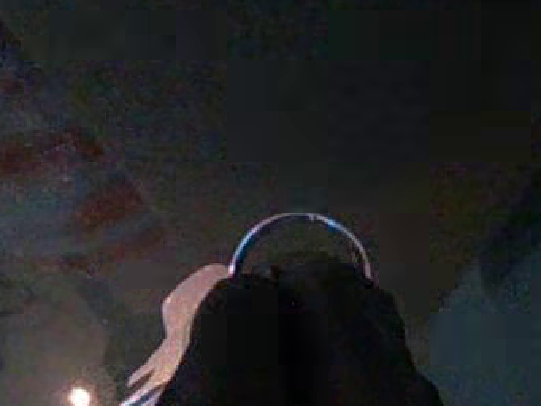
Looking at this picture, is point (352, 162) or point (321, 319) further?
point (352, 162)

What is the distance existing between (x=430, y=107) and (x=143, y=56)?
79 mm

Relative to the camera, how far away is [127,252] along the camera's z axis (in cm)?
15.5

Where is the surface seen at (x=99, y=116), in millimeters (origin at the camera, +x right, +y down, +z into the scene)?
(-46, -23, 171)

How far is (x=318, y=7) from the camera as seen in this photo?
18.0 cm

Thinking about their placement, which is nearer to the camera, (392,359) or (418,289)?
(392,359)

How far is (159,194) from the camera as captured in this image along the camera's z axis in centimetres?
16.2

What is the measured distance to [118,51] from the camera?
0.585 ft

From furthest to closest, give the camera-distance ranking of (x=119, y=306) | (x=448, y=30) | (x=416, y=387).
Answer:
(x=448, y=30) → (x=119, y=306) → (x=416, y=387)

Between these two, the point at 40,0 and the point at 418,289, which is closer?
the point at 418,289

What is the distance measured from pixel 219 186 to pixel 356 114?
40 mm

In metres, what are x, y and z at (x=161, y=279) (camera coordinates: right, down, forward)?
(-0.026, 0.019, 0.152)

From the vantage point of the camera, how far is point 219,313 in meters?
0.080

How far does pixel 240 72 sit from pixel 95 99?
0.040 m

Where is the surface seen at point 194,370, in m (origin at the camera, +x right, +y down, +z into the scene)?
(-0.009, 0.019, 0.071)

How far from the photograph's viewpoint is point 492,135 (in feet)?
0.541

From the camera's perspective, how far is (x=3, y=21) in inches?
7.07

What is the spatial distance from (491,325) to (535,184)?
1.45 inches

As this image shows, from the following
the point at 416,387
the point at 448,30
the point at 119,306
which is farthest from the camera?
the point at 448,30

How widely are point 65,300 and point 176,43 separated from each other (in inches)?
3.03

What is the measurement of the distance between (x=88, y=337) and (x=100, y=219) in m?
0.030

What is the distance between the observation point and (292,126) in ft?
0.554

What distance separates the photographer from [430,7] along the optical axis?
17.8 centimetres
